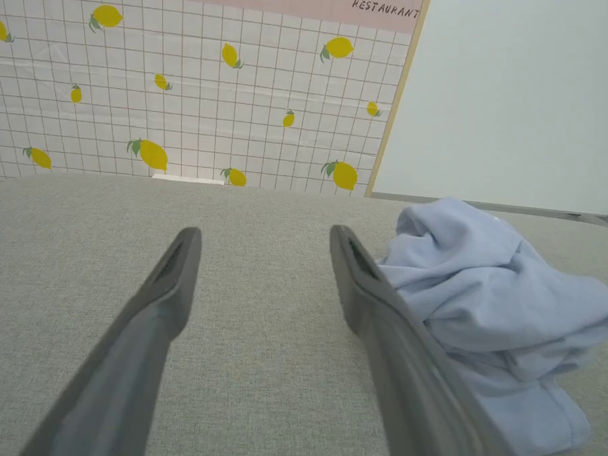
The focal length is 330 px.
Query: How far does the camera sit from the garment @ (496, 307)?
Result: Roughly 20.8cm.
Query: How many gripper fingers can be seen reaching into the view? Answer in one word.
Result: Two
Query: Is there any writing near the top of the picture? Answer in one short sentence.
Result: Yes, the word "RESTAURANT" is written there.
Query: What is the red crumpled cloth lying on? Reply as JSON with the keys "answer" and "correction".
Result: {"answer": "a grey fabric-like surface", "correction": "the crumpled cloth is pale blue, not red"}
